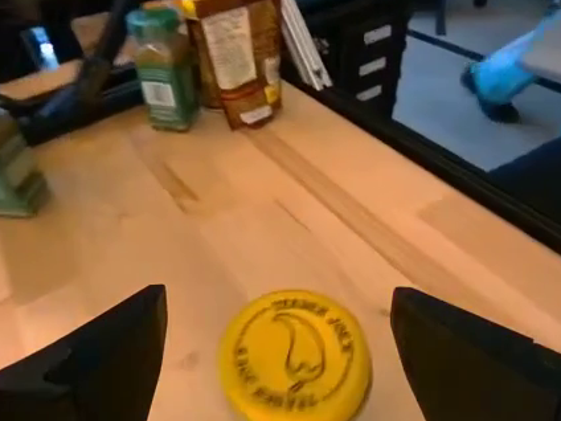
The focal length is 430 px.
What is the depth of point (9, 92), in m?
0.522
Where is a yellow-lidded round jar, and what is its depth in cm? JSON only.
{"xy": [295, 366], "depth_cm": 13.1}
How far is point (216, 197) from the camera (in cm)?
35.3
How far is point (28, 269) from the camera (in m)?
0.323
